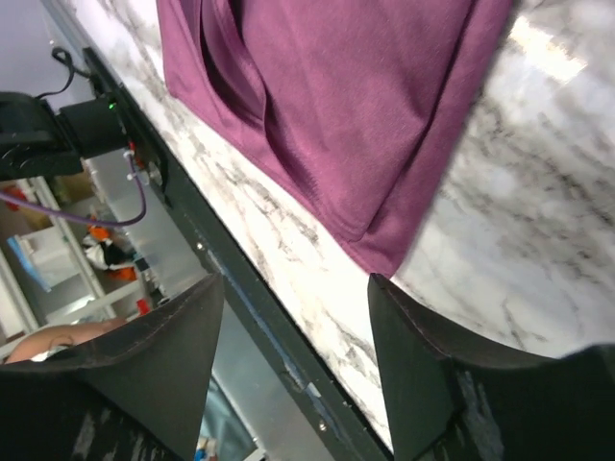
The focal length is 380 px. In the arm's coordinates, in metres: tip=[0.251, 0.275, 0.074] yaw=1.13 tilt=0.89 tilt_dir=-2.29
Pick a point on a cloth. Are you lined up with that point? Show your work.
Cloth: at (344, 96)
Where the gripper would land if lowered vertically: (387, 226)
Gap right in the picture ≈ -0.034 m
Gap up in the picture ≈ 0.053 m
Picture right, in the arm's axes = (cos(yaw), sin(yaw)) = (cos(1.13), sin(1.13)) = (0.427, 0.904)
Picture up, in the arm's axes = (-sin(yaw), cos(yaw)) = (-0.904, 0.427)
Move = gap right * picture right + gap up * picture up = -0.034 * (0.427, 0.904) + 0.053 * (-0.904, 0.427) = (-0.062, -0.008) m
Goal = tip + move = (0.251, 0.275) + (-0.062, -0.008) = (0.189, 0.267) m
Length of the move = sqrt((-0.062)^2 + (-0.008)^2) = 0.063 m
Lined up (within 0.02 m)? 0.063 >= 0.02, so no
